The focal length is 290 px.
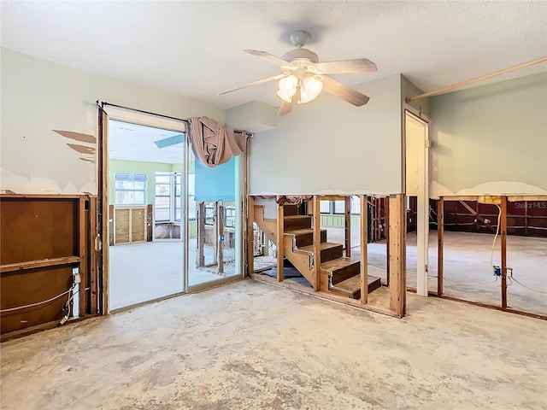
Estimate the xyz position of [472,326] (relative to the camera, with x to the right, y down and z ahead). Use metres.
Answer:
(1.92, 1.18, 2.77)

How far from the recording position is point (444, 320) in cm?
290

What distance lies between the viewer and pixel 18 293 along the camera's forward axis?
2.64 metres

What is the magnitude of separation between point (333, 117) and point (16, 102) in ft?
10.5

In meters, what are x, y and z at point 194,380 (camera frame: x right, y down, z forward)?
(-0.54, 1.20, 1.97)

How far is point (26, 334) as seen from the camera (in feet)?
8.56

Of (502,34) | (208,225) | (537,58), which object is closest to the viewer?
(502,34)

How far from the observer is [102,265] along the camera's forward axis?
122 inches

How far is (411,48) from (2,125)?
11.9 ft

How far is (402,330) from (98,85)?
395 centimetres

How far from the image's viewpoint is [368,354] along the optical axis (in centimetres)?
228

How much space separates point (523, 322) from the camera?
2.86 m

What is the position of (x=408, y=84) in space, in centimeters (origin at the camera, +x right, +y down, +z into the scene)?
(149, -134, 318)

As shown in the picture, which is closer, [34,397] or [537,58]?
[34,397]

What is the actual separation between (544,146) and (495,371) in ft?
7.82

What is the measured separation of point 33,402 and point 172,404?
856 mm

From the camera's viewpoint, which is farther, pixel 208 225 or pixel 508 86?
pixel 208 225

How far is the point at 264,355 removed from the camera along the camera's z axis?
226 centimetres

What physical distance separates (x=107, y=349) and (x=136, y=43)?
2572mm

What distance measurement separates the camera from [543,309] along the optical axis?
3170mm

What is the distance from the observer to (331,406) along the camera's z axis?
67.7 inches

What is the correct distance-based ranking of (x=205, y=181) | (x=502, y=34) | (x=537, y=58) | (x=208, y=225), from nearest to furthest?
(x=502, y=34) < (x=537, y=58) < (x=205, y=181) < (x=208, y=225)

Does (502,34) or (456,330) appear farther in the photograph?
(456,330)
